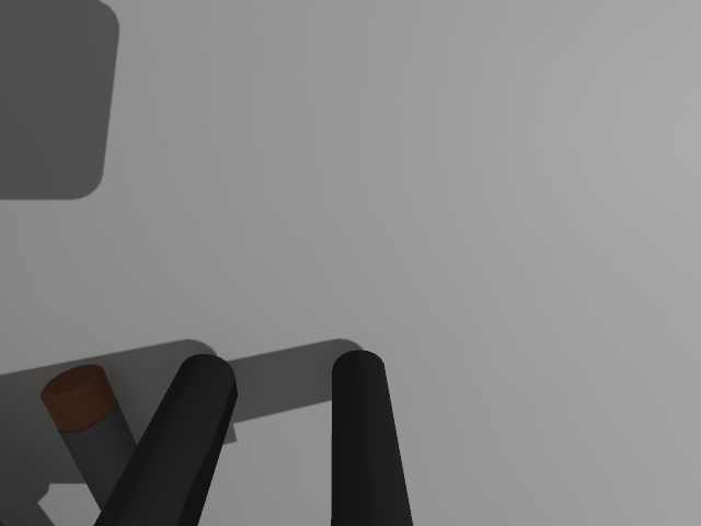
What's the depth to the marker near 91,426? Estimated at 9.6 centimetres.
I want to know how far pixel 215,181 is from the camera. 8.5 centimetres from the camera.
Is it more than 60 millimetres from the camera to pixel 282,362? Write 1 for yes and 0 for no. 1
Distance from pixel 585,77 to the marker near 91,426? My estimate is 14.2 centimetres.
